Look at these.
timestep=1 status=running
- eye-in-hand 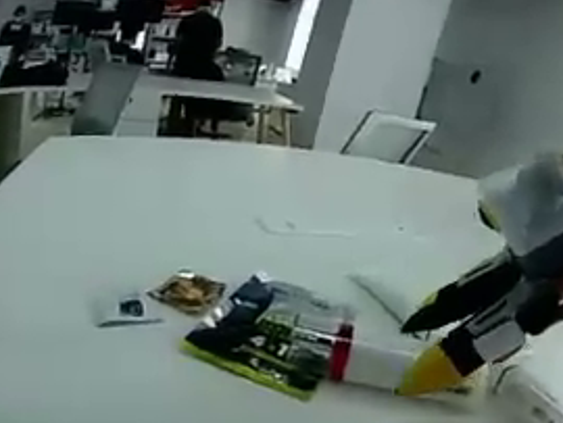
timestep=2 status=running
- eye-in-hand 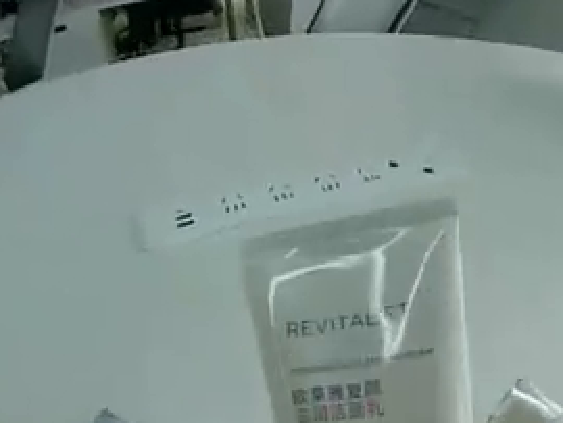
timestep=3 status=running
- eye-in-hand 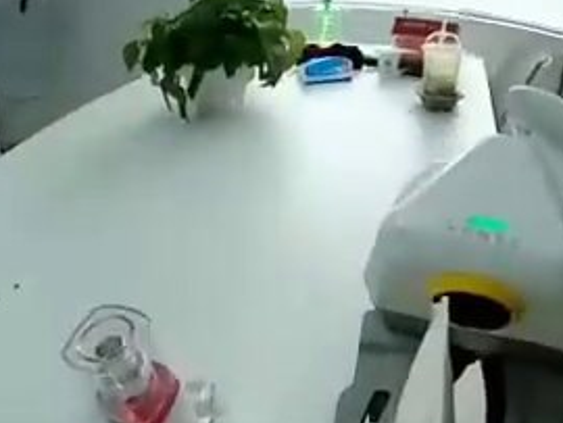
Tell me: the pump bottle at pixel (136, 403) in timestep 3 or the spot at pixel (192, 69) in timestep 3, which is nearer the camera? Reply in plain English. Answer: When the pump bottle at pixel (136, 403) in timestep 3 and the spot at pixel (192, 69) in timestep 3 are compared by distance to the camera, the closer is the pump bottle at pixel (136, 403) in timestep 3.
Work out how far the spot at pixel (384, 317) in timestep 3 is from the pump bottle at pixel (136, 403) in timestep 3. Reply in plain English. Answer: Taking depth into account, the spot at pixel (384, 317) in timestep 3 and the pump bottle at pixel (136, 403) in timestep 3 are 12.3 centimeters apart.
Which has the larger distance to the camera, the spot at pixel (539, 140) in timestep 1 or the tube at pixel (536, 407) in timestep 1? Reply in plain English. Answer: Measured from the camera, the farther of the spot at pixel (539, 140) in timestep 1 and the tube at pixel (536, 407) in timestep 1 is the spot at pixel (539, 140) in timestep 1.
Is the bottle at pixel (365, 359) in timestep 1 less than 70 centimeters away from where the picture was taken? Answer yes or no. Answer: Yes
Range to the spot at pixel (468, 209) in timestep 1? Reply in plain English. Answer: The camera sees the spot at pixel (468, 209) in timestep 1 at a depth of 98.2 centimeters.
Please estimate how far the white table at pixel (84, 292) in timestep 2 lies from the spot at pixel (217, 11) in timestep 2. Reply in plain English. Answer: A string stretched from the white table at pixel (84, 292) in timestep 2 to the spot at pixel (217, 11) in timestep 2 would measure 314.4 centimeters.
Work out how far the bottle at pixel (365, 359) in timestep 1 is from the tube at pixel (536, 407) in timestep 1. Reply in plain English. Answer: The straight-line distance between the bottle at pixel (365, 359) in timestep 1 and the tube at pixel (536, 407) in timestep 1 is 16.2 centimeters.
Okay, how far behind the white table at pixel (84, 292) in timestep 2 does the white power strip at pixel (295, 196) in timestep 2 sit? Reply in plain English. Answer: How much farther the white power strip at pixel (295, 196) in timestep 2 is than the white table at pixel (84, 292) in timestep 2 from the camera: 8.3 centimeters.
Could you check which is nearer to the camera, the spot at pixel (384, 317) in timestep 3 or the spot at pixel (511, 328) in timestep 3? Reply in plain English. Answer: Looking at the spot at pixel (384, 317) in timestep 3 and the spot at pixel (511, 328) in timestep 3, what sits nearer the lens is the spot at pixel (511, 328) in timestep 3.
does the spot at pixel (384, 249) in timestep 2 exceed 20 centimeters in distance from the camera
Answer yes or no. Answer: No
